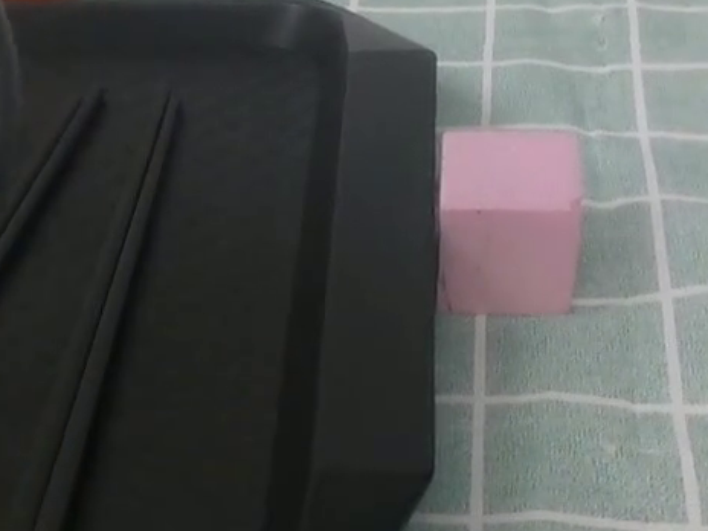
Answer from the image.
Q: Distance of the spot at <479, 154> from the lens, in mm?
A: About 374 millimetres from the camera.
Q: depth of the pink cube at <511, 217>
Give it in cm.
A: Close to 35.5 centimetres.
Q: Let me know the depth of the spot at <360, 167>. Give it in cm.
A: Roughly 37.6 centimetres from the viewpoint.
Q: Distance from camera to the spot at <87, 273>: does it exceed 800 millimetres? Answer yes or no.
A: no
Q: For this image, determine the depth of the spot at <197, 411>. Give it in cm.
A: Maybe 34.2 centimetres.
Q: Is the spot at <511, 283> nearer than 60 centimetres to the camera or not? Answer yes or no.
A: yes
